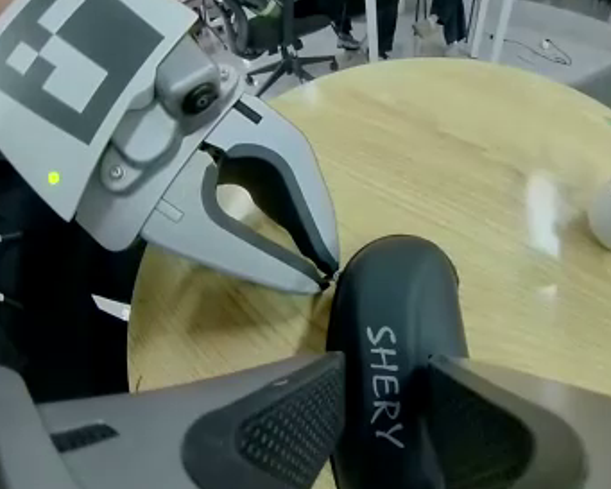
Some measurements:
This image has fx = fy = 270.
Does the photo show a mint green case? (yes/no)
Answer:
No.
which is deeper the surface at (x=373, y=106) or the surface at (x=432, y=223)
Answer in a sentence.
Answer:
In this photo, of the surface at (x=373, y=106) and the surface at (x=432, y=223), the more distant one is the surface at (x=373, y=106).
Is the surface at (x=421, y=421) or the surface at (x=536, y=217) the nearer one? Answer in a sentence.
Answer:
Of the surface at (x=421, y=421) and the surface at (x=536, y=217), the camera is closer to the surface at (x=421, y=421).
